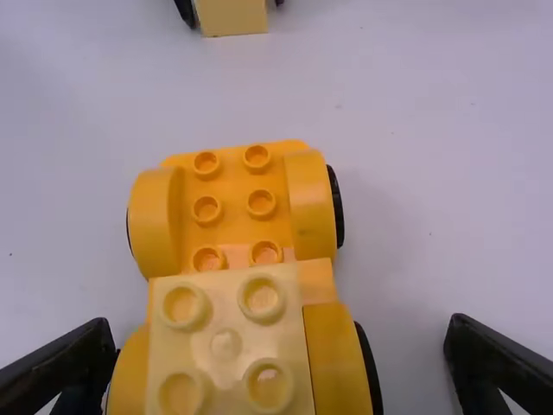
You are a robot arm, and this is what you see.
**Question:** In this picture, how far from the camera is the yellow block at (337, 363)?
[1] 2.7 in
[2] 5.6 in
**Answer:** 1

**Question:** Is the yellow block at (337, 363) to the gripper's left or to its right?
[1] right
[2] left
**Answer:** 1

